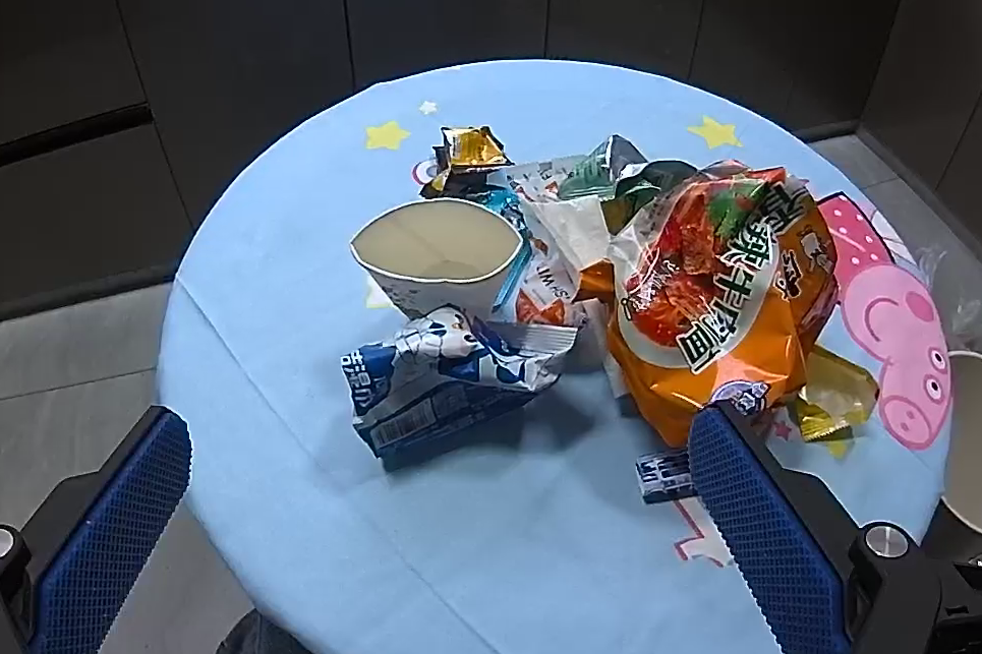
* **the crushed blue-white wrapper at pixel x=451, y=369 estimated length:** 110 millimetres
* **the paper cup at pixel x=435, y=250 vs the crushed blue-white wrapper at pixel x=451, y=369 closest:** The crushed blue-white wrapper
